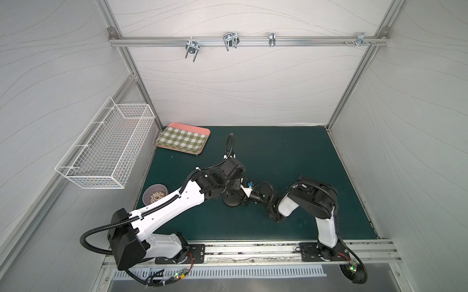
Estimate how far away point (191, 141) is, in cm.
115.1
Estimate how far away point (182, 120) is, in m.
1.23
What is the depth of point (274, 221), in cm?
73.5
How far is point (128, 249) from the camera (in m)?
0.38
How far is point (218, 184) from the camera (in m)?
0.53
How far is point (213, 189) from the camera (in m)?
0.52
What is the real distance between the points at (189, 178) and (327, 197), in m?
0.41
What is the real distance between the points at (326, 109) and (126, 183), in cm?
117.2
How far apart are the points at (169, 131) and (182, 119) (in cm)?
11.7
